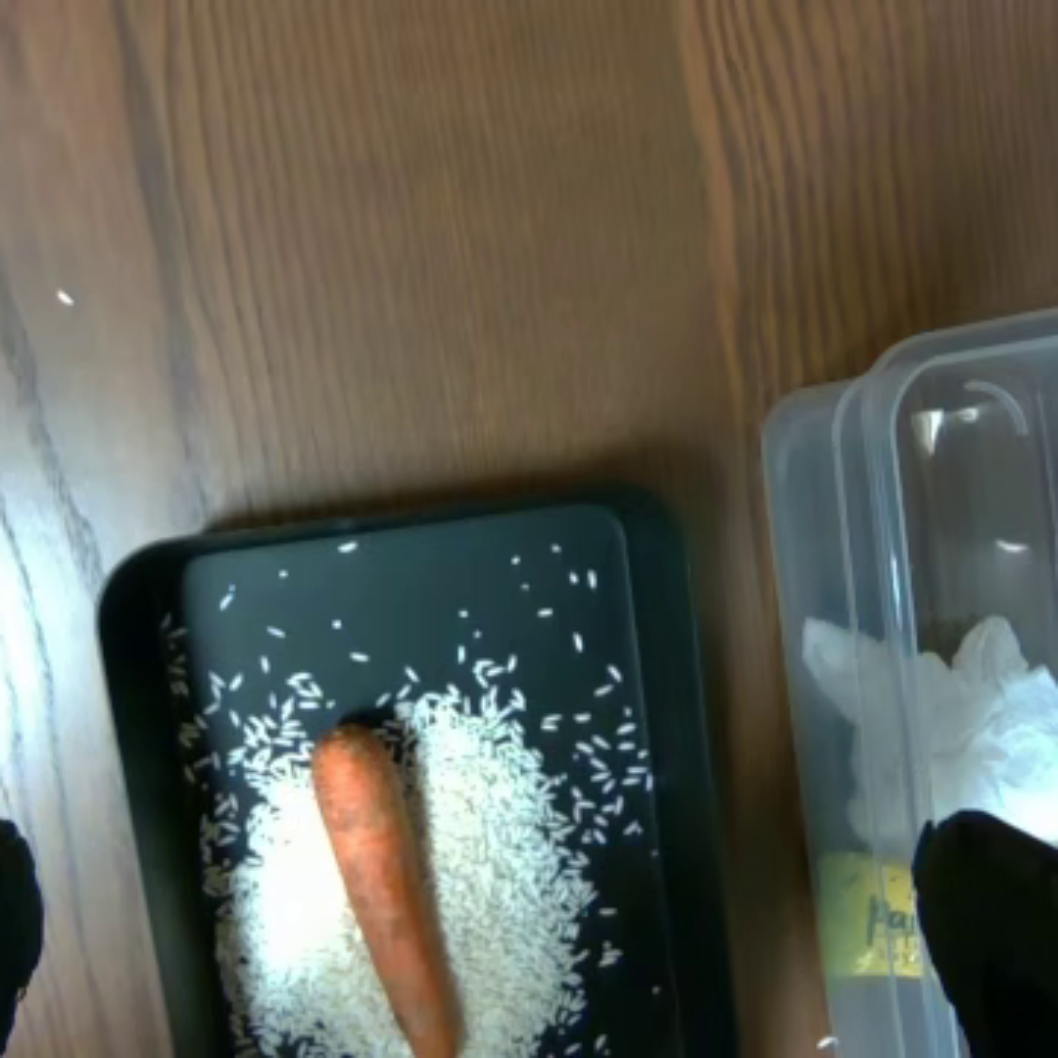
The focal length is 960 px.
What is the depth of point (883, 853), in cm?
34.5
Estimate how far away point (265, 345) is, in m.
0.33
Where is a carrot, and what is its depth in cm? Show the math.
Location: (357, 783)
Endpoints: (353, 905), (421, 884)
Apparent size = √((421 − 353)² + (905 − 884)²) = 71 px
Actual size ≈ 2.4 cm
Depth = focal length × actual size / apparent size = 960 × 2.4 / 71 = 32.5 cm
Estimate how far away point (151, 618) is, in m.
0.33
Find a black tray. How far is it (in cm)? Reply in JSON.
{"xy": [421, 568], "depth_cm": 33.8}
